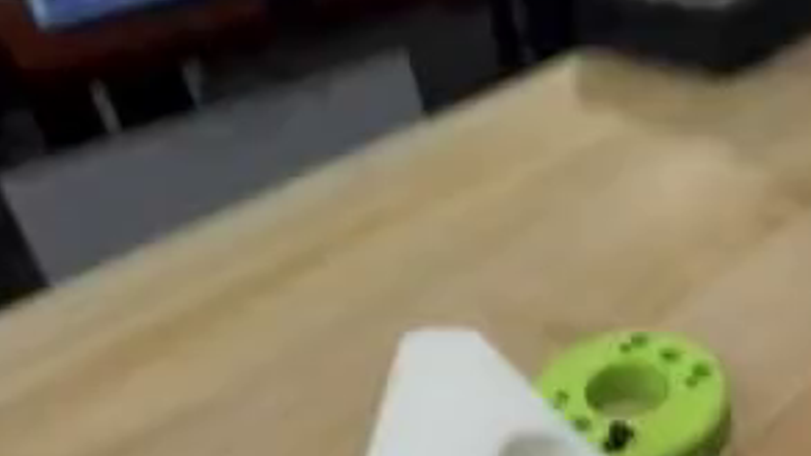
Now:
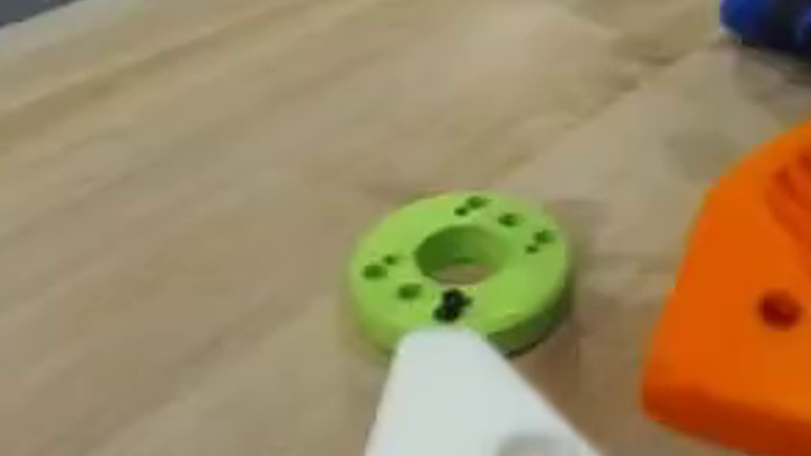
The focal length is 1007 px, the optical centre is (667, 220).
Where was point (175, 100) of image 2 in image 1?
[378, 260]
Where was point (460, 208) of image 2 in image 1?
[624, 345]
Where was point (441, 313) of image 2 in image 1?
[609, 444]
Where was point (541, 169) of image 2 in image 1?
[698, 306]
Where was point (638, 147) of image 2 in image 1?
[789, 281]
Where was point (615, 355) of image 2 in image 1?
out of view
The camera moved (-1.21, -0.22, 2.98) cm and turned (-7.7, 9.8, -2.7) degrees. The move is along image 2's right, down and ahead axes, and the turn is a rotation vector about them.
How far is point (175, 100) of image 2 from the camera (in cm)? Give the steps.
Match in image 1: (378, 260)
Lens distortion: small
Without the rotation = (378, 260) rotated by (7.7, -9.8, 2.7) degrees = (179, 103)
Disparity in x = 179 - 175 = 4 px, too small to triangulate
Depth ≈ 52.4 cm
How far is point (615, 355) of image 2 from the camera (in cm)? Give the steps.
Match in image 1: out of view, so can't triangulate
Depth ≈ 39.7 cm
